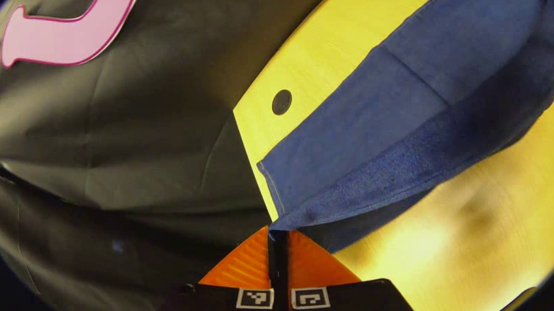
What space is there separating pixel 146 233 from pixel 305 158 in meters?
0.54

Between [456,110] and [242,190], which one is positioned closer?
[456,110]

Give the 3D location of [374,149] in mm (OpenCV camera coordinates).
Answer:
(124, -7, 259)

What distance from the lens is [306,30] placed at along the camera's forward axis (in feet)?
1.35

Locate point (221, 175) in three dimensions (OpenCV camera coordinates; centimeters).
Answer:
(-18.2, 7.6, 70.1)

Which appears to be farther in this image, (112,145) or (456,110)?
(112,145)

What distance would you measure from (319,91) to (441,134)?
219 millimetres

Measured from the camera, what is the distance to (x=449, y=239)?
164 mm

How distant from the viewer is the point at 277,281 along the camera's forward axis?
0.08 meters

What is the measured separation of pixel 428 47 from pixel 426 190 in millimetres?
211

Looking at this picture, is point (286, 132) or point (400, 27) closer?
point (400, 27)

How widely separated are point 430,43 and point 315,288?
325mm

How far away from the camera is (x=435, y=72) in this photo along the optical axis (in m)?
0.20

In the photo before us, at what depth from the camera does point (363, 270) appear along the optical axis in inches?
9.19

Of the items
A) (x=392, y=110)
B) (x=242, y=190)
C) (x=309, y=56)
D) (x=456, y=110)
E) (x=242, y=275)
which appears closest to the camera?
(x=242, y=275)

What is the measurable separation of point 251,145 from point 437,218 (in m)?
0.40

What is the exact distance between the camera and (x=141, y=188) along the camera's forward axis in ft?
1.86

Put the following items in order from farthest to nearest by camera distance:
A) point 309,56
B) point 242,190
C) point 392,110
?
point 242,190
point 309,56
point 392,110

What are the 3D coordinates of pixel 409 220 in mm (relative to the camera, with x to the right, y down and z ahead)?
(152, 88, 209)

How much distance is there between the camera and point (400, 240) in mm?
211

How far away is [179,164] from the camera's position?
602 millimetres

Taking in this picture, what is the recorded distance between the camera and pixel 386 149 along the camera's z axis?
0.24 meters

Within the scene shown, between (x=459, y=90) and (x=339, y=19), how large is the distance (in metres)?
0.29
